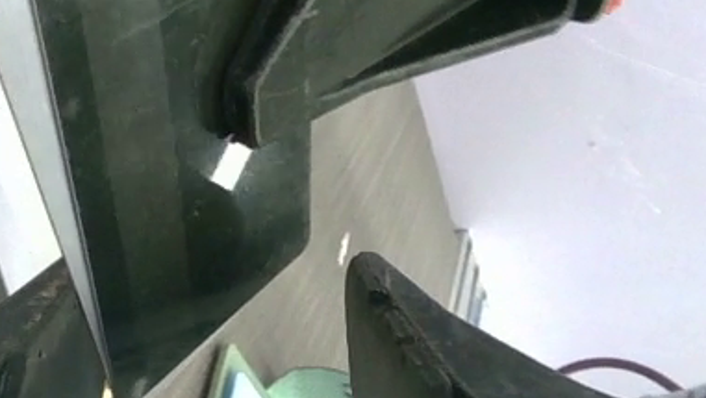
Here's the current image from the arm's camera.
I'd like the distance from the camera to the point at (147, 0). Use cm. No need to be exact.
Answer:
I'd estimate 10 centimeters.
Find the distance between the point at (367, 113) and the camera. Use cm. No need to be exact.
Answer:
57 centimeters, roughly.
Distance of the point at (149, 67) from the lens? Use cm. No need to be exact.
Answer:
About 11 centimeters from the camera.
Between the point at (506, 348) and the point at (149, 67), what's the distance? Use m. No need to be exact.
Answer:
Straight line: 0.06 meters.
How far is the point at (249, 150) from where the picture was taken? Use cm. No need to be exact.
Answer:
The camera is 13 centimeters from the point at (249, 150).
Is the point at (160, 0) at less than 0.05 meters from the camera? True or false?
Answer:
false
